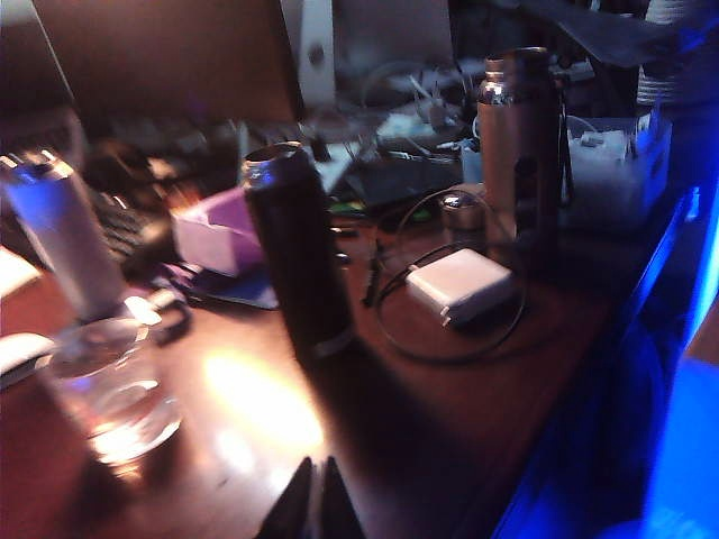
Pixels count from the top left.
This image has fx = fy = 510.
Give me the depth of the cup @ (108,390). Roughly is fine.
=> 15 inches
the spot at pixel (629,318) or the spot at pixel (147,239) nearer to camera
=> The spot at pixel (629,318)
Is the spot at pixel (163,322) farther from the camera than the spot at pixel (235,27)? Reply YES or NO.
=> NO
